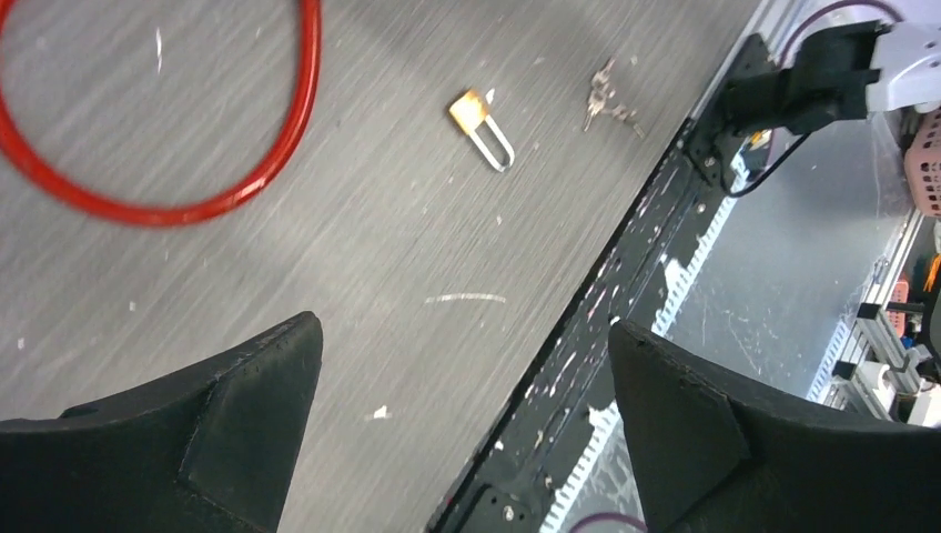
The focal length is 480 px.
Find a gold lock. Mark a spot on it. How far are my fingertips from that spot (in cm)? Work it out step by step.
Where the fingertips would meet: at (462, 327), depth ~ 14.9 cm
Gold lock: at (468, 110), depth ~ 39.1 cm
Ahead = object depth - fingertip depth = 39.1 - 14.9 = 24.2 cm
Right of the fingertips ~ 0.1 cm
Down from the fingertips ~ -14.8 cm
Straight-line distance = sqrt(ahead**2 + right**2 + down**2) = sqrt(24.2**2 + 0.1**2 + (-14.8)**2) = 28.4 cm
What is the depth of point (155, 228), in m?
0.300
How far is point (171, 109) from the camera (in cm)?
30.0
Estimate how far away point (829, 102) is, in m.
0.455
